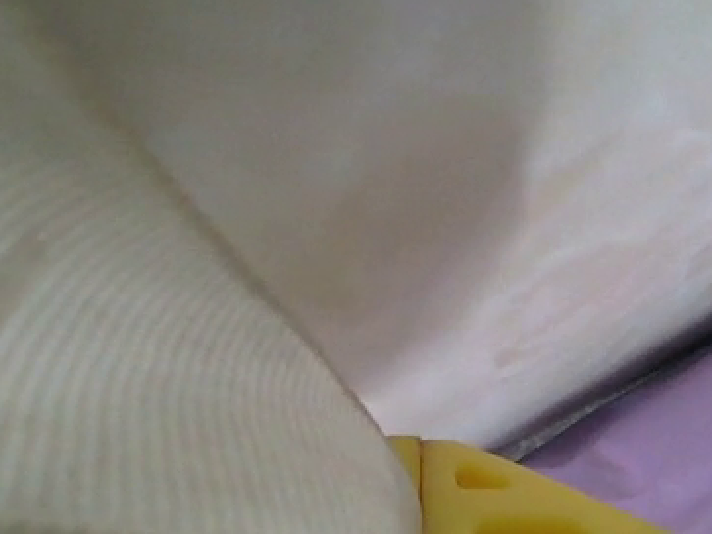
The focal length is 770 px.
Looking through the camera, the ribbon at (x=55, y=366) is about 2.0 inches away.
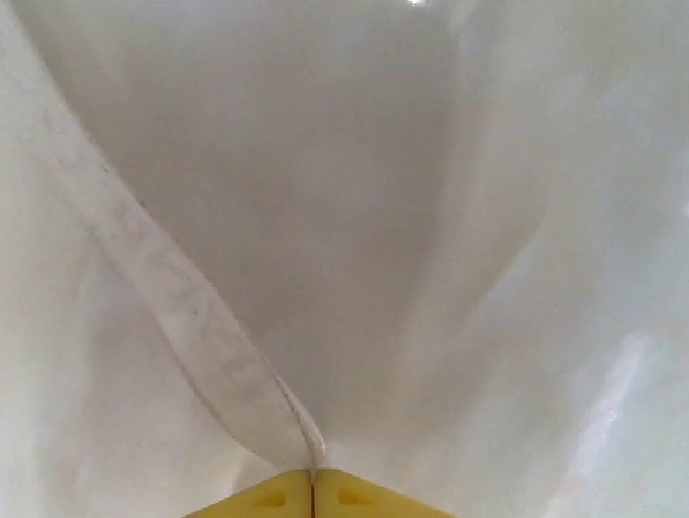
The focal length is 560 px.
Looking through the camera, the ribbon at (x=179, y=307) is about 3.7 inches away.
